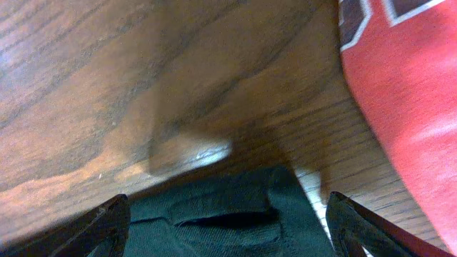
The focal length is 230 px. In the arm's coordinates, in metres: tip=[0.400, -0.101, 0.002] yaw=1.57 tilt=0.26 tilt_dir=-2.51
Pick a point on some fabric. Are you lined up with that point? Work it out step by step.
Fabric: pixel (398, 32)
Where the gripper would land: (229, 201)
Gap right in the image ≈ 0.054 m
Gap up in the image ≈ 0.068 m
Image right, in the arm's axes = (cos(yaw), sin(yaw)) = (cos(1.57), sin(1.57)) = (0.001, 1.000)
Image up, in the arm's axes = (-sin(yaw), cos(yaw)) = (-1.000, 0.001)
Move = gap right × image right + gap up × image up = 0.054 × (0.001, 1.000) + 0.068 × (-1.000, 0.001) = (-0.068, 0.054) m
Target = tip + move = (0.400, -0.101) + (-0.068, 0.054) = (0.332, -0.047) m
Distance to move = √((-0.068)² + 0.054²) = 0.087 m
Lined up (within 0.02 m)? 0.087 ≥ 0.02, so no
